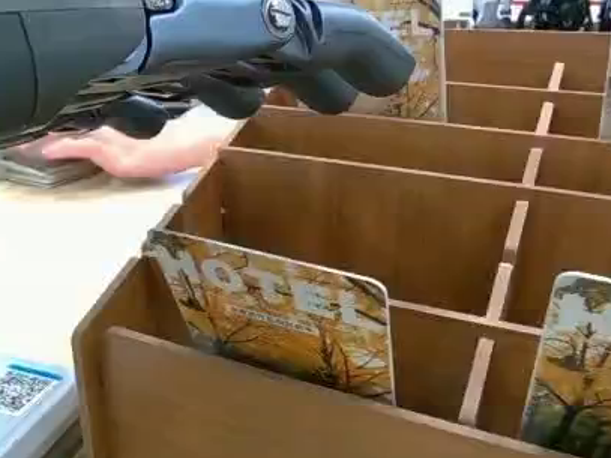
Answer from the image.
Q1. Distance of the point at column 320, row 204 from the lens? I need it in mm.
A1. about 203 mm

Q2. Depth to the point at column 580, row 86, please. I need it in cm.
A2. about 22.5 cm

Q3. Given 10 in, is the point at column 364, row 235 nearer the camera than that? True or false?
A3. true

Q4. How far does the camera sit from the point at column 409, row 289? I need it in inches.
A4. about 7.9 in

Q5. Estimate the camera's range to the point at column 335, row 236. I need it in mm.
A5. about 204 mm

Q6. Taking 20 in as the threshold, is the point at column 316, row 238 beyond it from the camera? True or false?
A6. false

